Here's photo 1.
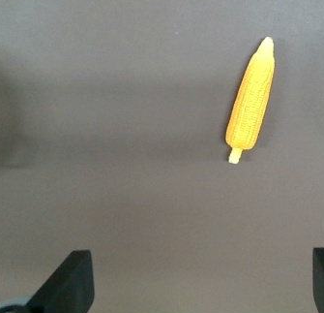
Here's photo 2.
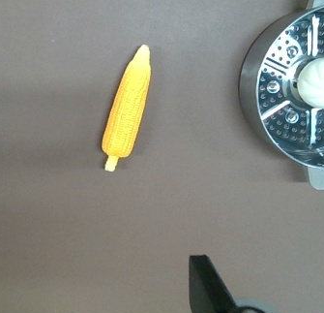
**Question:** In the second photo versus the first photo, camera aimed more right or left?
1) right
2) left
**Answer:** 1)

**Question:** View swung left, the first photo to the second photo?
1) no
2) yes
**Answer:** 1)

